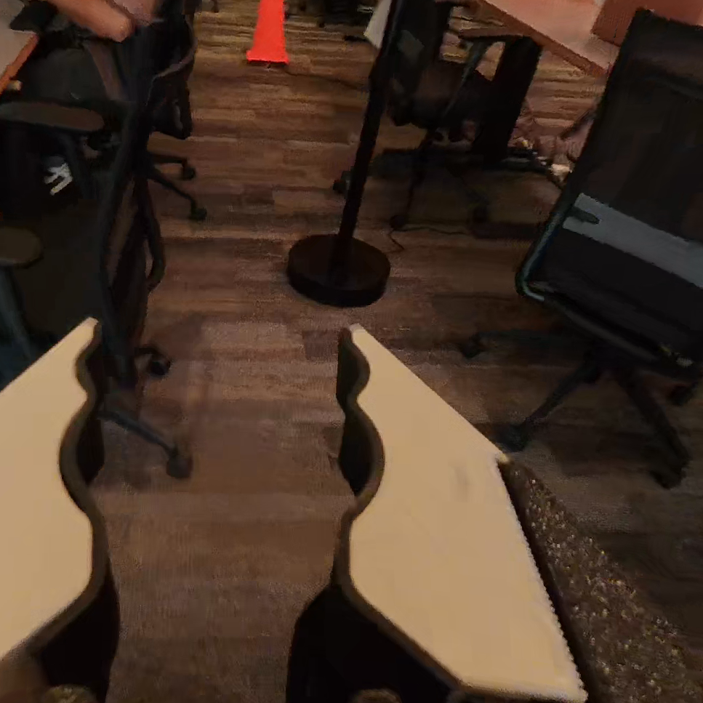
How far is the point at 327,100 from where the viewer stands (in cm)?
387.3

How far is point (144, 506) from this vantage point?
1311 mm

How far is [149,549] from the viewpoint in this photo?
123.1cm

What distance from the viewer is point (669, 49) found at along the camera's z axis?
1281 millimetres

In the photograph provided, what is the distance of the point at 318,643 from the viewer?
44.16 inches

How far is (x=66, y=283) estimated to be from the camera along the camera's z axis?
1083mm

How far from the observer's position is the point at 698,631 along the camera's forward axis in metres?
1.42

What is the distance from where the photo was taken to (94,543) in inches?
2.77

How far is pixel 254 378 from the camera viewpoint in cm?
174.0
